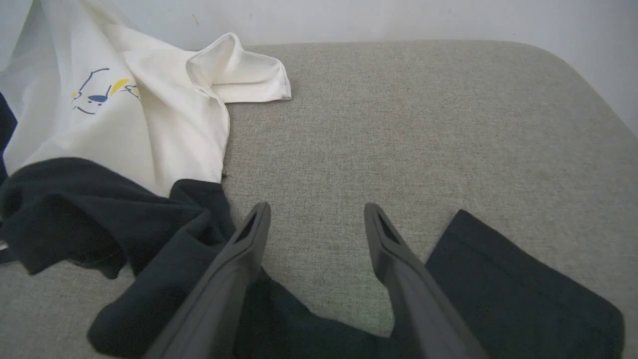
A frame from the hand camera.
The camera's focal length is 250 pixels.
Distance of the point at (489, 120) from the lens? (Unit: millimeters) 216 millimeters.
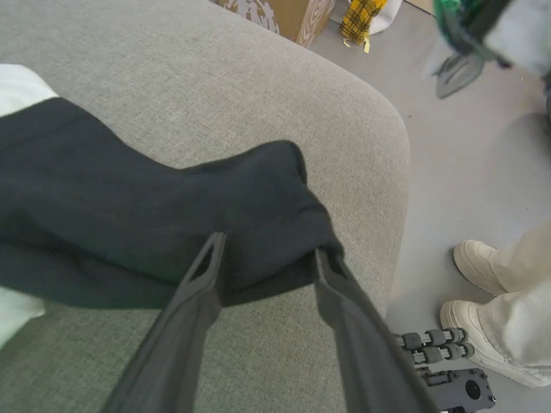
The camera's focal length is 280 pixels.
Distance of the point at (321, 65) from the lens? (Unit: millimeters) 331 millimeters.
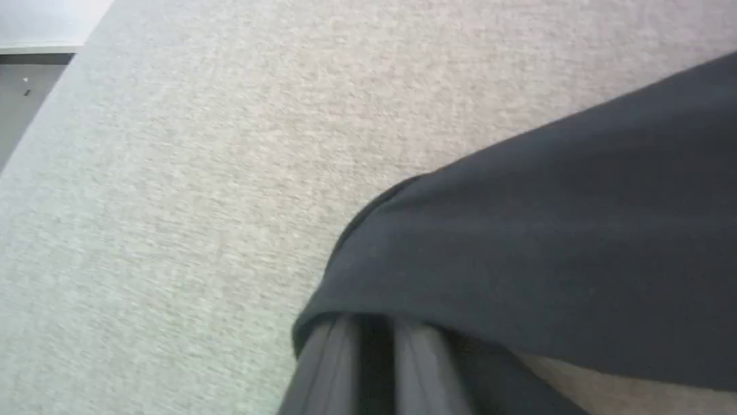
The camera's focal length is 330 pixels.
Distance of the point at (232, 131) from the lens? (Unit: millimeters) 158 millimeters.
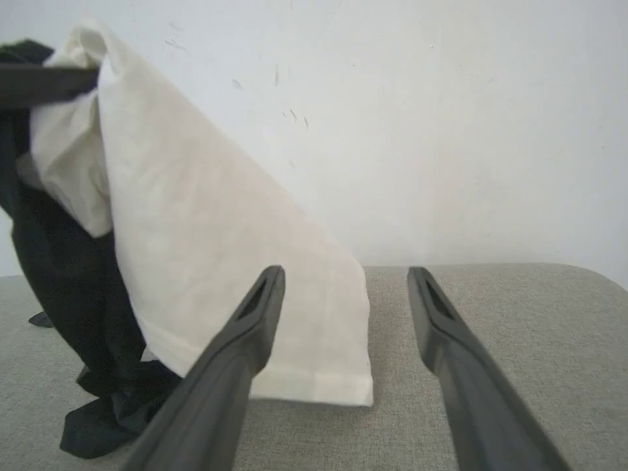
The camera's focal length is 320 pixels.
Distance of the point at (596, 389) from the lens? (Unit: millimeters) 237 millimeters.
